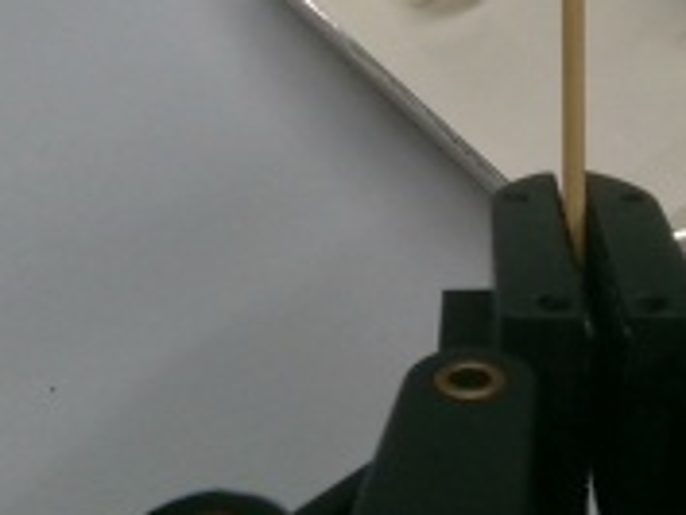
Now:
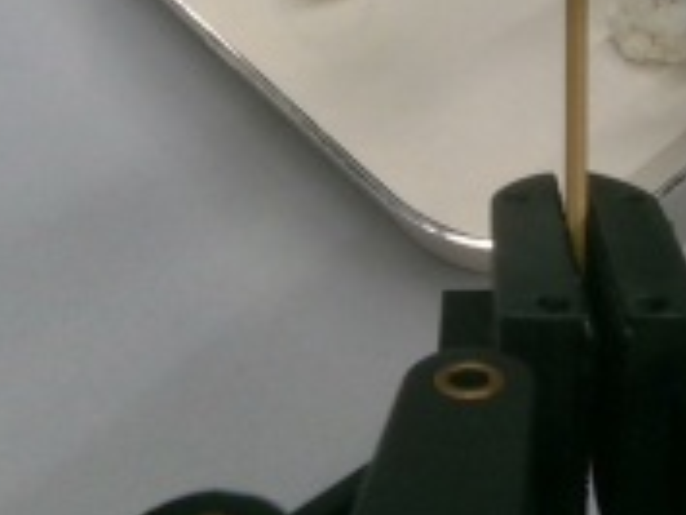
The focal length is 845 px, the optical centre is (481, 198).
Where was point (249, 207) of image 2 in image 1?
[384, 196]
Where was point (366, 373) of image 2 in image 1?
hidden
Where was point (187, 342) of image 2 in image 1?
[335, 311]
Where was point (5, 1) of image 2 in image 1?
[169, 14]
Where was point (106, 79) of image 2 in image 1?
[257, 83]
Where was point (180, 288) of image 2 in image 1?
[327, 265]
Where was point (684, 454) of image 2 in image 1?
on the gripper
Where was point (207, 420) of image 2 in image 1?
[354, 376]
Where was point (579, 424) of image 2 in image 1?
on the gripper
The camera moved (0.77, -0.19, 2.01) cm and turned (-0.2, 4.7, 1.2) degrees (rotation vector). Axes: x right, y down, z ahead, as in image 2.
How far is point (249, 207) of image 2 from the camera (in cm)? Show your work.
Same point in image 1: (384, 196)
Lens distortion: small
Corrected for the turn = (384, 196) rotated by (0.2, -4.7, -1.2) degrees = (313, 196)
Shift in x = 313 - 249 = 64 px
Pixels from centre = 313 - 481 = -168 px
Depth = (focal length · move right - pixels from centre · move ahead) / shift = (845 · 0.77 - (-168) · 2.01) / 64 = (650.65 - (-337.68)) / 64 = 988.33 / 64 = 15.4 cm
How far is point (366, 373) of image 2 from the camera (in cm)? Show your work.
Same point in image 1: hidden, so can't triangulate
Estimated depth ≈ 13.9 cm
